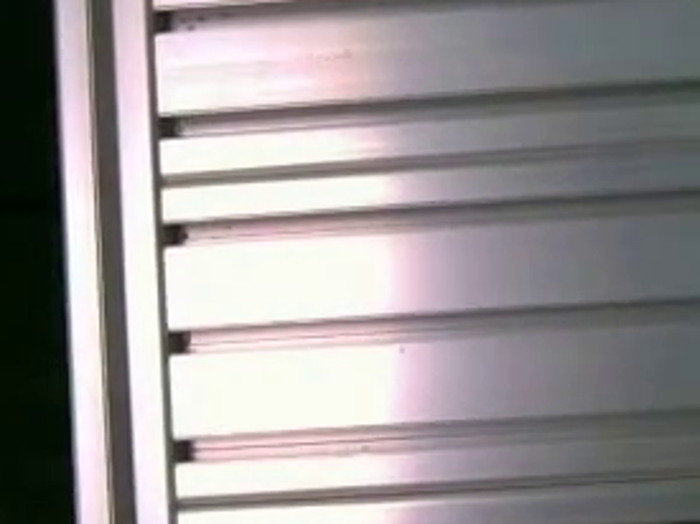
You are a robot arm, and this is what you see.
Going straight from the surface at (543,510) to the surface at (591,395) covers four centimetres.
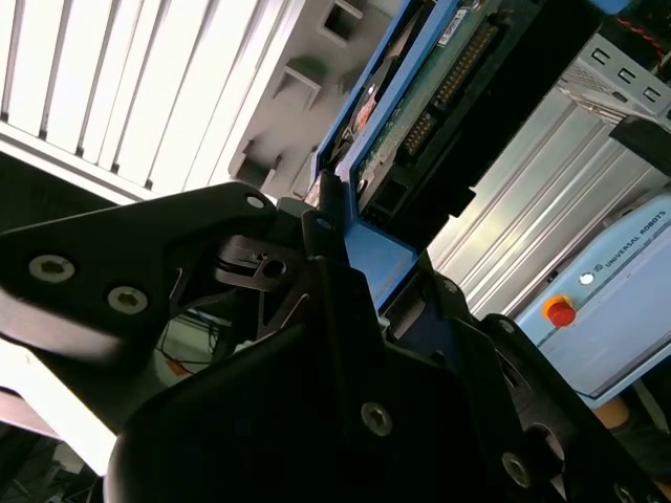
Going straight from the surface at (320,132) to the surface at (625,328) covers forty-six centimetres.
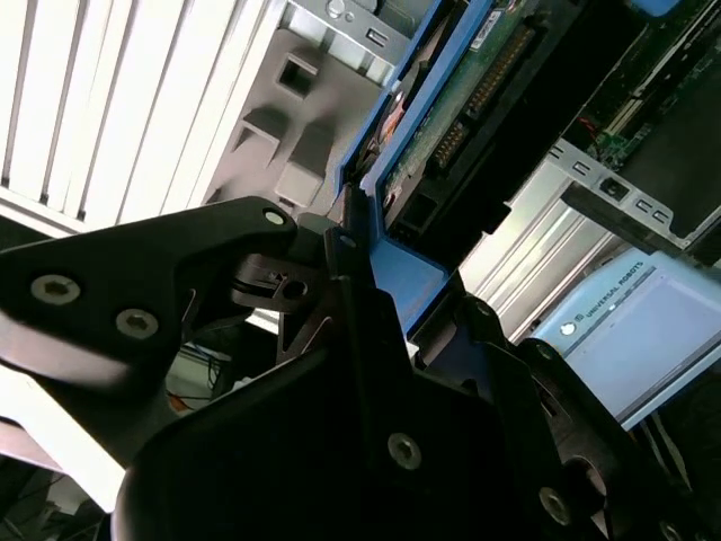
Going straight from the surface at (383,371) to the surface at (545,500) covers three centimetres.
